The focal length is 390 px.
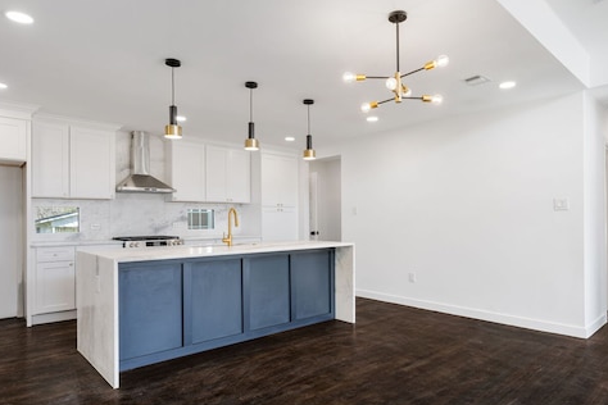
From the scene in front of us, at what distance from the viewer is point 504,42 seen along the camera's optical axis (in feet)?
9.40

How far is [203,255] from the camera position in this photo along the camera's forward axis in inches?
126

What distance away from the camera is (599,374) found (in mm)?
2840

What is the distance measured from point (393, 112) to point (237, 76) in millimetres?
2023

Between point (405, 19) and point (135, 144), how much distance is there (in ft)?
14.3

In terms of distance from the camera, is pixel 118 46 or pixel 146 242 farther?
pixel 146 242

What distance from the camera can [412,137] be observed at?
534cm

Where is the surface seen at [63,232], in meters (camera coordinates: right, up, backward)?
(-3.09, -0.40, -5.12)

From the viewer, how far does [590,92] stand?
390 cm

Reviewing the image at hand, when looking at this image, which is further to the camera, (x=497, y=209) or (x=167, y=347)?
(x=497, y=209)

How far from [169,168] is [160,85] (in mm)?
2323

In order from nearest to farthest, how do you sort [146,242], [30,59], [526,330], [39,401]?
[39,401] < [30,59] < [526,330] < [146,242]

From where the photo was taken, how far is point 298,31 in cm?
273

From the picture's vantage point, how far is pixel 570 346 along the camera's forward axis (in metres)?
3.47

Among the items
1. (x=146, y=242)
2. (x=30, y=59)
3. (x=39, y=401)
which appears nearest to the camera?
(x=39, y=401)

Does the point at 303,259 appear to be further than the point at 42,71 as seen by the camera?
Yes

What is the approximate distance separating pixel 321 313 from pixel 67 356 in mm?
2476

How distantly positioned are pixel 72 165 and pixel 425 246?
4.61 metres

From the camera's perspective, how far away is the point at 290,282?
13.5 ft

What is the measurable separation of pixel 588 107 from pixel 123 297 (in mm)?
4683

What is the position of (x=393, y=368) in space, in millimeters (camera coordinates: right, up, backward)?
(713, -1325, -3033)

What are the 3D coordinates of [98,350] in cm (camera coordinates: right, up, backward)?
(-162, -117, -309)

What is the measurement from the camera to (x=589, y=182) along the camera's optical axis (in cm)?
387
